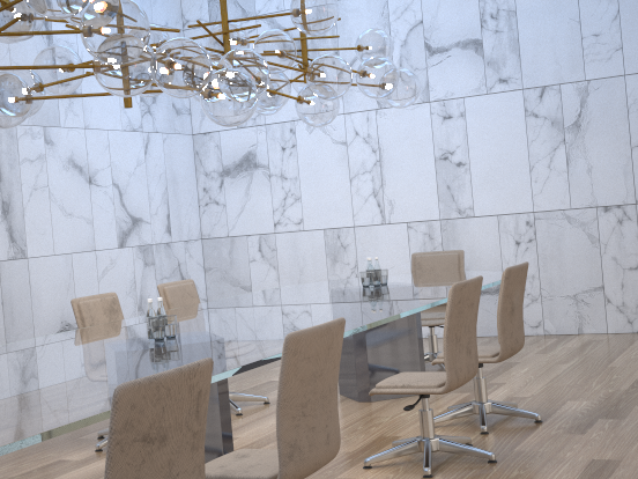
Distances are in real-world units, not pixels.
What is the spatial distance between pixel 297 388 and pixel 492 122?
7.23 meters

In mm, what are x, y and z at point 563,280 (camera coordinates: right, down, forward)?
(2449, 410, 10347)

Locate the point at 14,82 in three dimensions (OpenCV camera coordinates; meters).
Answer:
(-1.48, -0.76, 4.94)

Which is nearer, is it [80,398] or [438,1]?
[80,398]

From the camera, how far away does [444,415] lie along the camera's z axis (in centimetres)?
656

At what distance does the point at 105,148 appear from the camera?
35.0 feet

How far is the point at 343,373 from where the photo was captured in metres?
7.91

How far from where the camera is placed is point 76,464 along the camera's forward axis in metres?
6.37

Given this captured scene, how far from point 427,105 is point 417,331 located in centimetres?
378

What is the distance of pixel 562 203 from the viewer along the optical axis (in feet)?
33.8

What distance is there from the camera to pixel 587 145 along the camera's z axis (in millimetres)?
10158

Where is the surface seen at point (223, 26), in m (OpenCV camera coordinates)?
(-0.58, -1.29, 6.17)

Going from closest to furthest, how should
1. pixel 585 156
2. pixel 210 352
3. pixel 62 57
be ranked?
pixel 210 352 < pixel 62 57 < pixel 585 156

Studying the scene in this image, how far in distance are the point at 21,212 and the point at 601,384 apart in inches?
211

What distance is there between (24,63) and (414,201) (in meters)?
4.24

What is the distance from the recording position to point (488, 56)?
415 inches

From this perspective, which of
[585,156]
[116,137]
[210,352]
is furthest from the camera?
[116,137]

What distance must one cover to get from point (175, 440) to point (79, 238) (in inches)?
292

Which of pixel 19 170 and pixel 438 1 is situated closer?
pixel 19 170

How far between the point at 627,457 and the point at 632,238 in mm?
4930

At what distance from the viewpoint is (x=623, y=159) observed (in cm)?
1001

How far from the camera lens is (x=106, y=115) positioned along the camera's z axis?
10.7 metres

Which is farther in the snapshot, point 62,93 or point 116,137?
point 116,137
